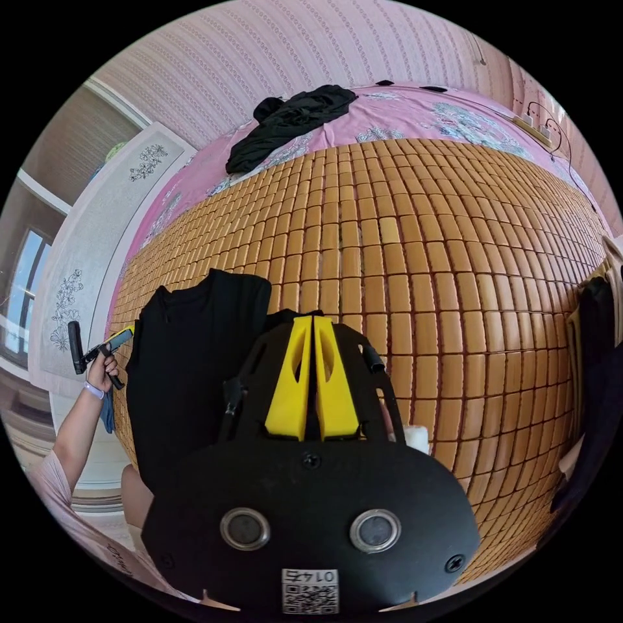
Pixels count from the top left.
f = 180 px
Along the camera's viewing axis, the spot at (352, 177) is 8 inches out.
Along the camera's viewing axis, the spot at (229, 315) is 8 inches out.
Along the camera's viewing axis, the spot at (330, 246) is 7 inches out.
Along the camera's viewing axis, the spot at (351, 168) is 8 inches out.
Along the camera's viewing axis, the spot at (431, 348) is 5 inches out.
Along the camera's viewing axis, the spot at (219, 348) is 8 inches out.
